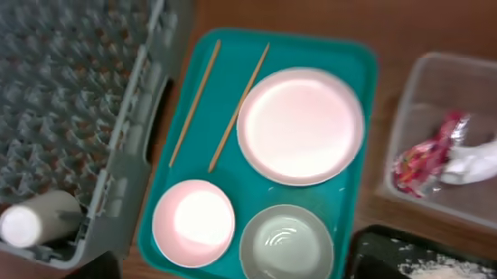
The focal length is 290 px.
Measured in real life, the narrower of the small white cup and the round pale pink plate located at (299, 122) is the small white cup.
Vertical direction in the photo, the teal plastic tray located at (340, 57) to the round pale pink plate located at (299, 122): down.
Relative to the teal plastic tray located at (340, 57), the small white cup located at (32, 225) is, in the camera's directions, 439 millimetres to the left, 256 millimetres down and 97 millimetres back.
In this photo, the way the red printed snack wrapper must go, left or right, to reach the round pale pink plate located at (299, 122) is left.
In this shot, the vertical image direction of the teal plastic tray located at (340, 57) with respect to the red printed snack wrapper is up.
